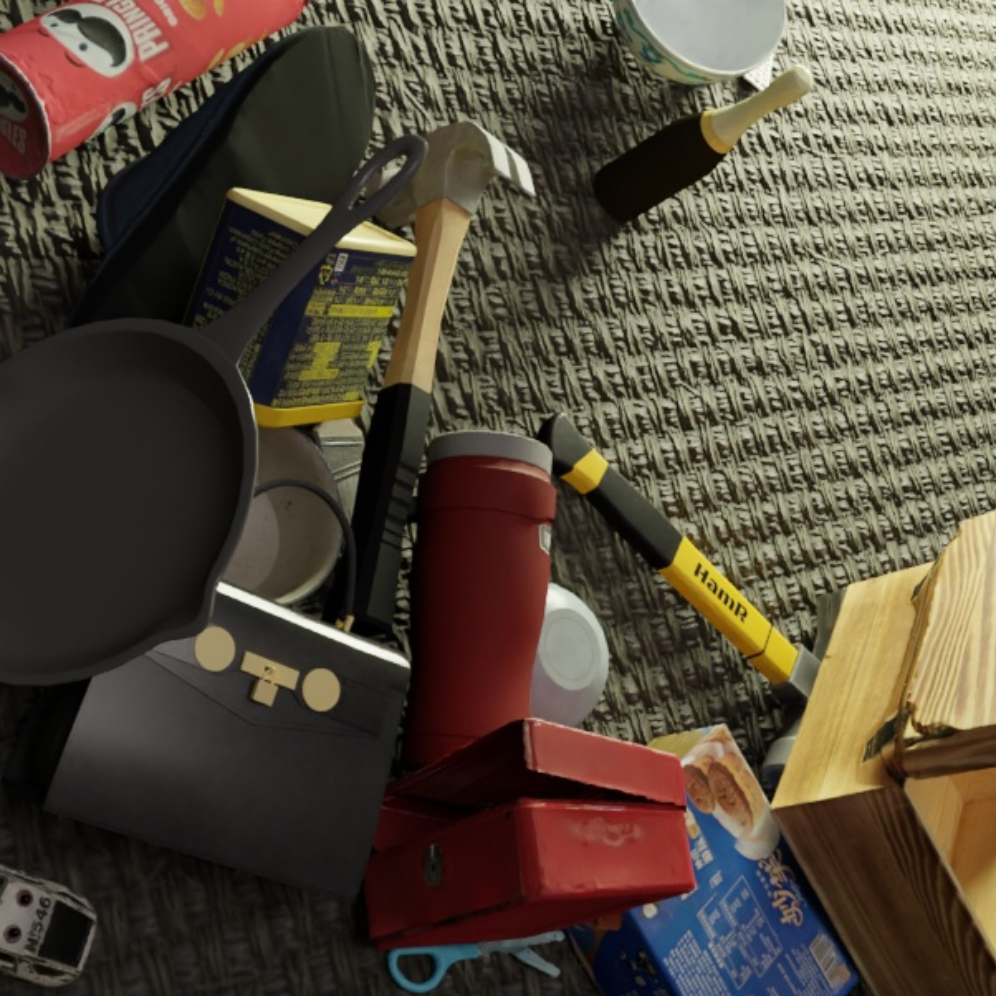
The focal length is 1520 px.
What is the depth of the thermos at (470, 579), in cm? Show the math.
Opposite edges: (481, 431), (462, 749)
True span across the view ≈ 19.0 cm
Span in pixels = √((481 - 462)² + (749 - 431)²) = 319 px
Depth = focal length × true span / span in pixels = 1520 × 19.0 / 319 = 90.5 cm
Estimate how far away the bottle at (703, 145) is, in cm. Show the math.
Opposite edges: (600, 205), (809, 71)
True span across the view ≈ 17.6 cm
Span in pixels = √((809 - 600)² + (205 - 71)²) = 248 px
Depth = focal length × true span / span in pixels = 1520 × 17.6 / 248 = 107.9 cm
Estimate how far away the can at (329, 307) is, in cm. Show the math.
Opposite edges: (329, 207), (256, 422)
True span across the view ≈ 12.4 cm
Span in pixels = √((329 - 256)² + (422 - 207)²) = 227 px
Depth = focal length × true span / span in pixels = 1520 × 12.4 / 227 = 83.0 cm
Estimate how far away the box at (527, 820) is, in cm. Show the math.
Opposite edges: (363, 870), (688, 835)
True span across the view ≈ 18.1 cm
Span in pixels = √((688 - 363)² + (870 - 835)²) = 327 px
Depth = focal length × true span / span in pixels = 1520 × 18.1 / 327 = 84.1 cm
